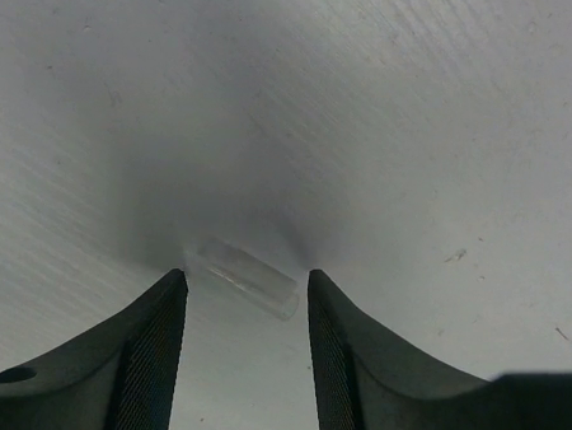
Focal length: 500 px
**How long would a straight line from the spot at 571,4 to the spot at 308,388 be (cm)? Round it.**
15 cm.

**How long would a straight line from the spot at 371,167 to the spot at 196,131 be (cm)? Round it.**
5 cm.

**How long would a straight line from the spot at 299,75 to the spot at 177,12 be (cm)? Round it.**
3 cm.

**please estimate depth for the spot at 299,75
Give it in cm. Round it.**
12 cm.

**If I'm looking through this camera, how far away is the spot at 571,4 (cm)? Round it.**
12 cm.

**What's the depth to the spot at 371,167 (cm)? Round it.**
14 cm.

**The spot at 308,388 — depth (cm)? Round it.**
19 cm.

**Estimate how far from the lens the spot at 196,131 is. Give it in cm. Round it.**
13 cm.

